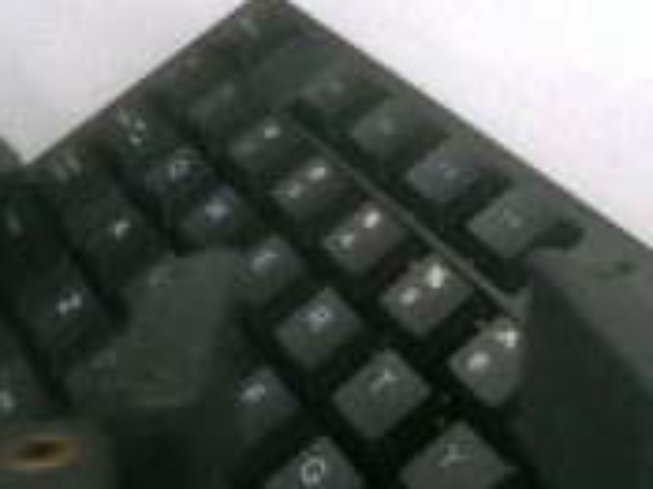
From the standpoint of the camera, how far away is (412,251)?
15.8cm

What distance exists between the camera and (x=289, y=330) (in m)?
0.153

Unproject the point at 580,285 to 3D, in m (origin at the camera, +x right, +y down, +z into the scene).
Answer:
(0.027, 0.004, 0.088)

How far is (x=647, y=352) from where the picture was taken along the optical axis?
0.244 feet

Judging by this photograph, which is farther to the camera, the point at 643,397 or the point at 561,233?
the point at 561,233

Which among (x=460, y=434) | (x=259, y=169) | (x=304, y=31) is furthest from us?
(x=304, y=31)

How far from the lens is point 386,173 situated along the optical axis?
17.1cm

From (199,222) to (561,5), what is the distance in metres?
0.115

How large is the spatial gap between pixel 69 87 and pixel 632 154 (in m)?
0.165

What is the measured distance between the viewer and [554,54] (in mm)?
208

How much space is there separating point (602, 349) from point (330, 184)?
0.099 m

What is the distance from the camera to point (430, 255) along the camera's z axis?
0.504 ft

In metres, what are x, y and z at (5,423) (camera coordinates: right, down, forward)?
(-0.064, 0.036, 0.160)

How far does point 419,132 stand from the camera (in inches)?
6.82

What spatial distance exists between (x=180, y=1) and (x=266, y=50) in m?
0.070

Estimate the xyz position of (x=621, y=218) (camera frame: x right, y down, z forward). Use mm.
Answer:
(63, -6, 175)

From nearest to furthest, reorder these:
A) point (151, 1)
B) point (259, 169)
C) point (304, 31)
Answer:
1. point (259, 169)
2. point (304, 31)
3. point (151, 1)

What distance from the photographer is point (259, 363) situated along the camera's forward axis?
15.2 centimetres

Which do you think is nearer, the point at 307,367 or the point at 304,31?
the point at 307,367

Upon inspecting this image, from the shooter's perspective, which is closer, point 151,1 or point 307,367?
point 307,367

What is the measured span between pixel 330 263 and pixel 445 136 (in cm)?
3.7

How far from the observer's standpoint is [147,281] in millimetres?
169
